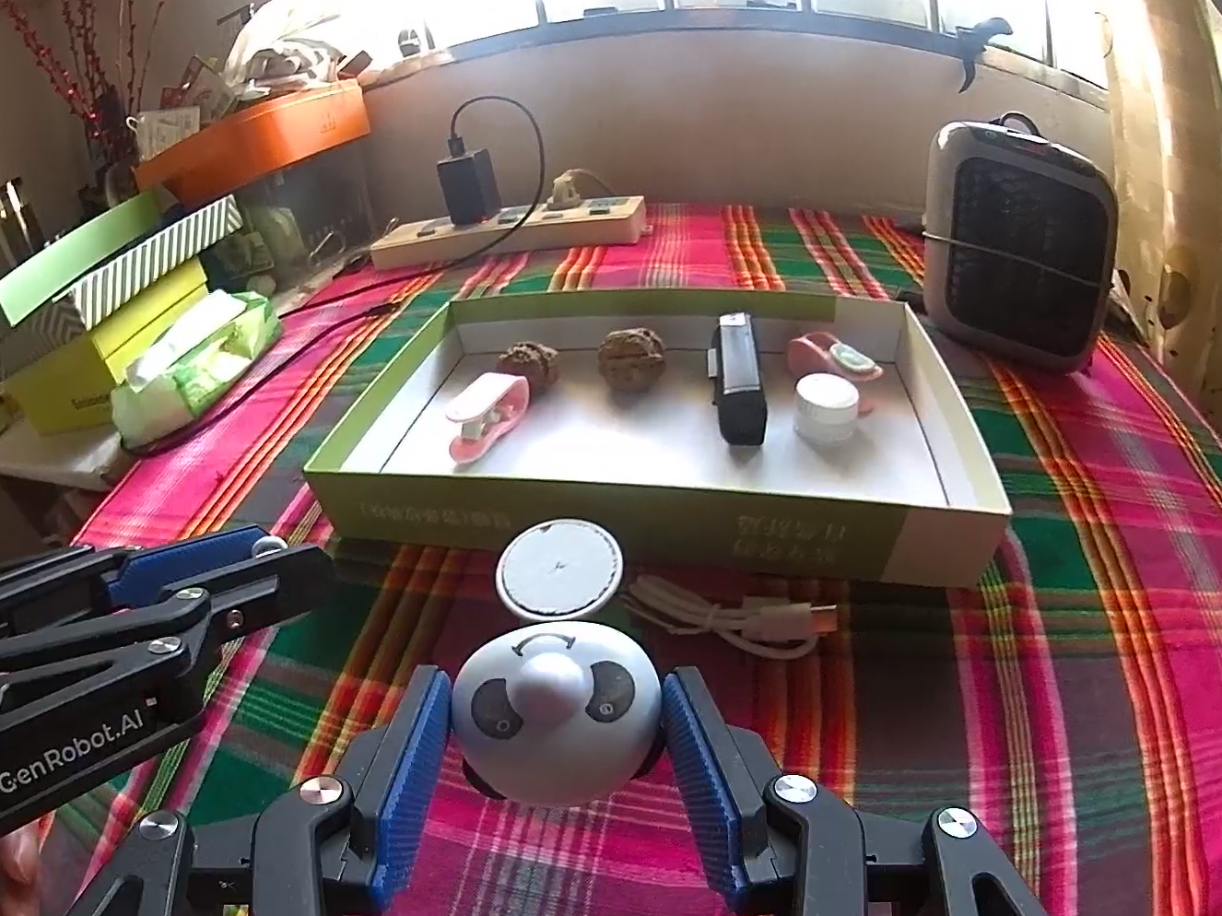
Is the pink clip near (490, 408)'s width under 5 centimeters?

yes

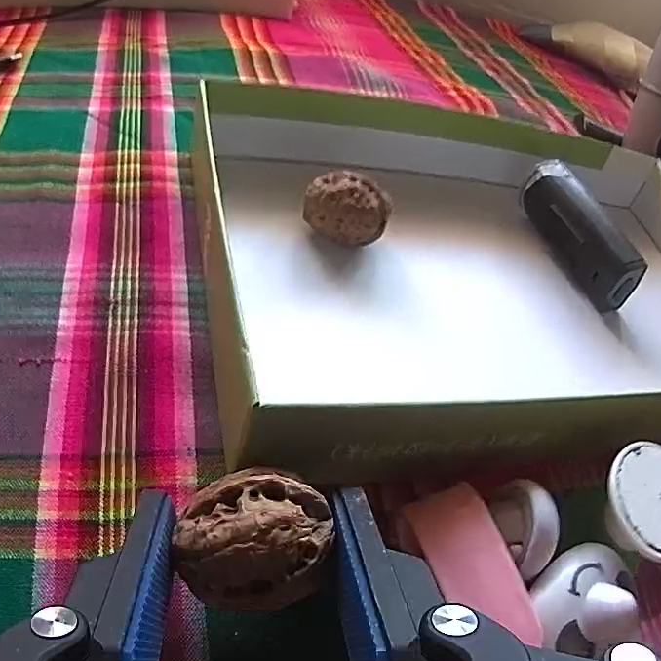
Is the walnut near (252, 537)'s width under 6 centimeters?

yes

